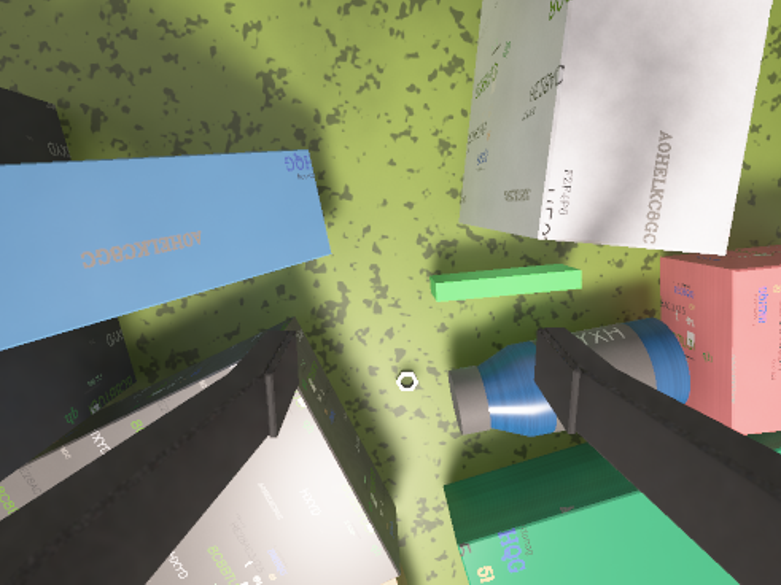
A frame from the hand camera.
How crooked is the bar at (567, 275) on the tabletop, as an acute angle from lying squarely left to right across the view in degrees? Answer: 5
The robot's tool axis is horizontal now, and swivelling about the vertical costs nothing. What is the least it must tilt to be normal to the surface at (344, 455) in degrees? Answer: 1
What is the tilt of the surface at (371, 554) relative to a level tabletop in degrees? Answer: 0
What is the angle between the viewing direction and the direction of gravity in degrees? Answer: 10
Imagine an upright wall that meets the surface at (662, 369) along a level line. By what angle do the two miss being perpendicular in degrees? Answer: 15
